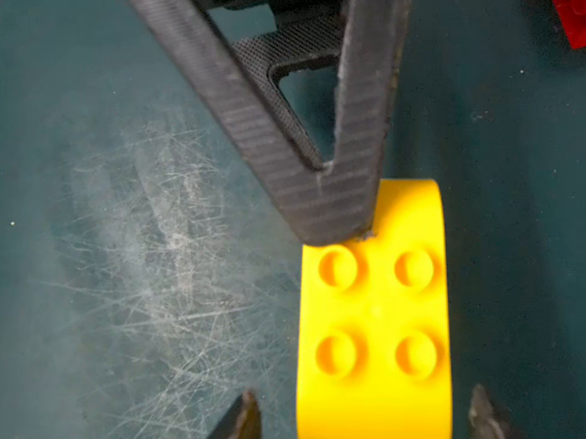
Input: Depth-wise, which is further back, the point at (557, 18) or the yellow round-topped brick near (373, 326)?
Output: The point at (557, 18)
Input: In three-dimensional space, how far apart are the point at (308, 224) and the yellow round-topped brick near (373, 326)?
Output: Around 26 mm
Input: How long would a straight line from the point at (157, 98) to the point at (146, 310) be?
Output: Around 101 mm
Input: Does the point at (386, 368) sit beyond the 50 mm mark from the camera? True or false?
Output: True
